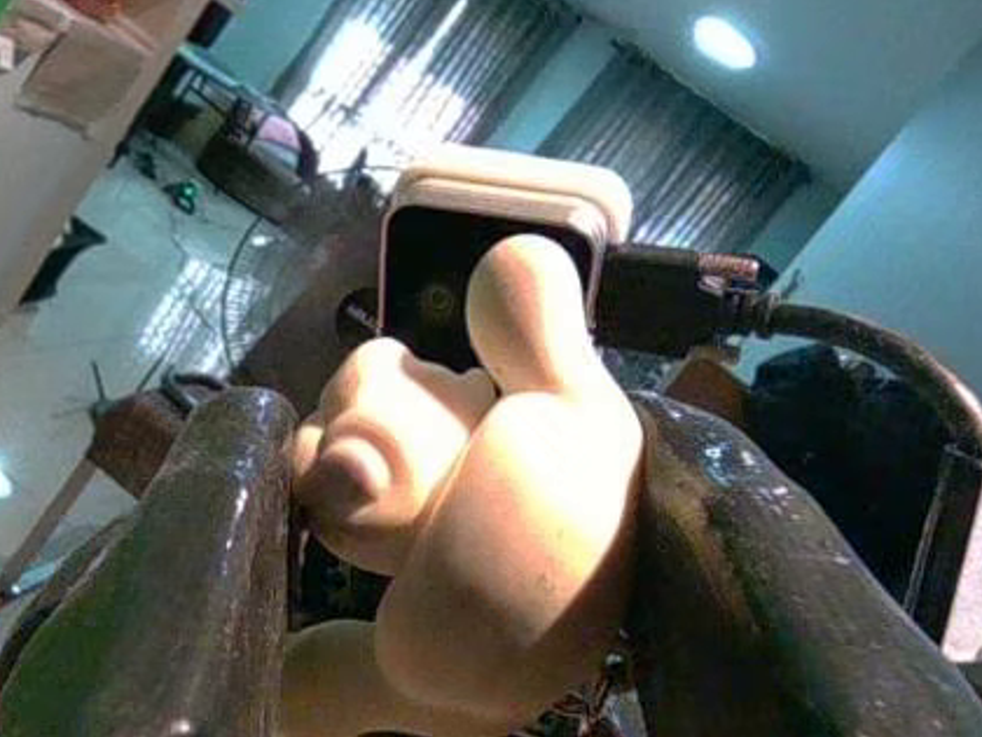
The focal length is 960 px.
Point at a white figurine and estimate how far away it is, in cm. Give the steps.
Pixel: (489, 504)
Edges: (295, 484), (632, 502)
Apparent size = √((632 - 295)² + (502 - 484)²) = 337 px
Physical size ≈ 3.2 cm
Depth = focal length × physical size / apparent size = 960 × 3.2 / 337 = 9.1 cm
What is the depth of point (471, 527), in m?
0.08
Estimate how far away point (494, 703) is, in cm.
8.6
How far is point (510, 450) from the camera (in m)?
0.09
